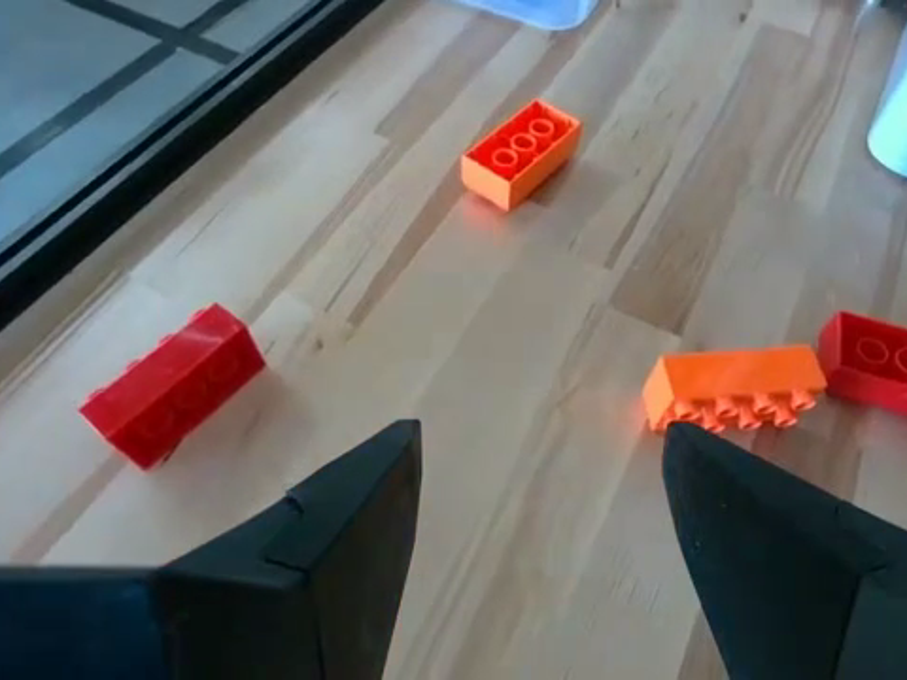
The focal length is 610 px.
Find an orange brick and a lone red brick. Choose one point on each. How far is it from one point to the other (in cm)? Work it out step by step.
Orange brick: at (734, 386), depth ≈ 23.8 cm
Lone red brick: at (169, 384), depth ≈ 22.9 cm
Gap in the image plane ≈ 21.5 cm
Depth gap = 23.8 - 22.9 = 0.9 cm
Distance = sqrt(gap in the image plane^2 + depth gap^2) = sqrt(21.5^2 + 0.9^2) = 21.5 cm
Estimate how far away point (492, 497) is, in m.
0.238
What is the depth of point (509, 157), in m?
0.319
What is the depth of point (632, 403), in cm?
26.5
